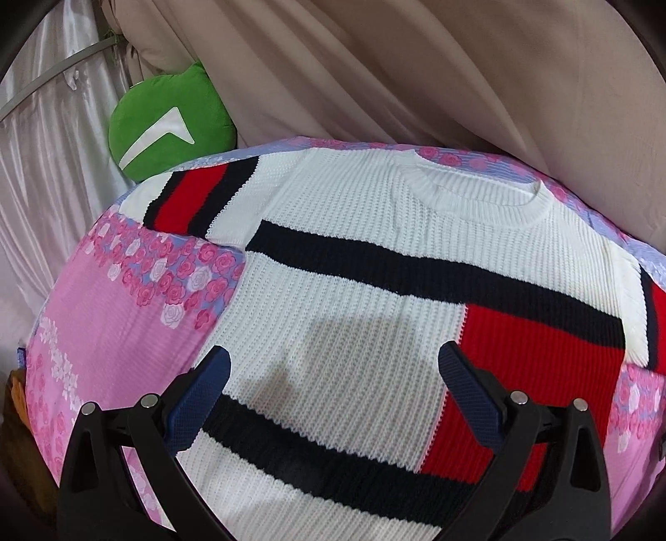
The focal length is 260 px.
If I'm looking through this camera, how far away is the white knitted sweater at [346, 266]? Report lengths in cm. 25.1
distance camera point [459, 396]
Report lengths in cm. 8.8
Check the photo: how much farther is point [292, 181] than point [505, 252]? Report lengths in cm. 7.7
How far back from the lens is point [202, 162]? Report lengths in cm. 40.6
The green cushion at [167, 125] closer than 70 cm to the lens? Yes.
